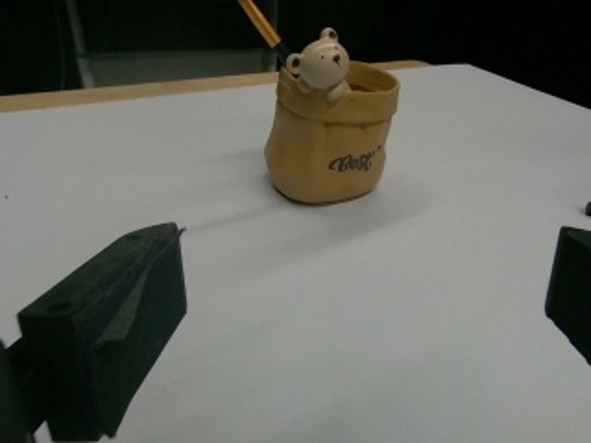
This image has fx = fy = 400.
Input: How much distance separates the camera from the spot at pixel (337, 421)? Answer in a sentence.
Output: The picture puts the spot at pixel (337, 421) at a depth of 150mm.
Input: Measure how far the spot at pixel (36, 82) and the spot at pixel (71, 373) are from each other. Answer in a sentence.
Output: The actual distance between the spot at pixel (36, 82) and the spot at pixel (71, 373) is close to 1827mm.
Input: I'd like to know which is nearer the camera: the spot at pixel (71, 373) or the spot at pixel (279, 290). Answer in a sentence.
Output: In the depth comparison of the spot at pixel (71, 373) and the spot at pixel (279, 290), the closer one is the spot at pixel (71, 373).
Input: How far into the scene is the spot at pixel (36, 82), counting from the camera? Answer in a sentence.
Output: From the viewpoint of this photo, the spot at pixel (36, 82) is 1545mm away.
Input: distance between the spot at pixel (220, 263) and the spot at pixel (337, 421)? Answer in a sentence.
Output: The estimated distance from the spot at pixel (337, 421) to the spot at pixel (220, 263) is 102mm.
Input: Give me the depth of the spot at pixel (220, 263). Answer in a sentence.
Output: In camera coordinates, the spot at pixel (220, 263) has a depth of 217mm.
Input: Report the depth value at the spot at pixel (475, 301). Answer in a sentence.
Output: The spot at pixel (475, 301) has a depth from the camera of 205mm.
Input: How far off is the spot at pixel (578, 392) from whoever took this picture? Answer in a sentence.
Output: The distance from the camera to the spot at pixel (578, 392) comes out to 164mm.
